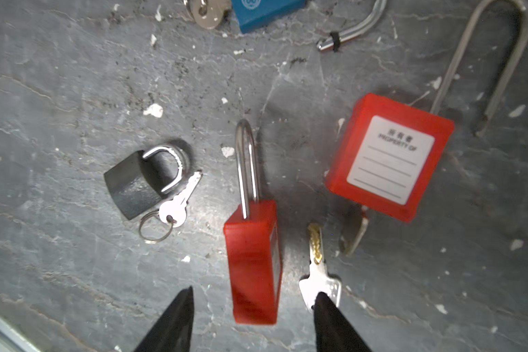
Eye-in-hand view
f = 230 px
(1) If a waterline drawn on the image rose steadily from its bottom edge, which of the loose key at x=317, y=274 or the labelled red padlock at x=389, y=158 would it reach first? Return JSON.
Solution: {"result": "the loose key"}
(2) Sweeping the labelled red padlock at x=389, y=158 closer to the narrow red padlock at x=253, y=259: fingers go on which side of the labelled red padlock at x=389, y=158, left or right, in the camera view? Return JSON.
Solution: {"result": "right"}
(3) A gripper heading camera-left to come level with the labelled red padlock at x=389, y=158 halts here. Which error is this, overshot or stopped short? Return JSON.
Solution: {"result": "overshot"}
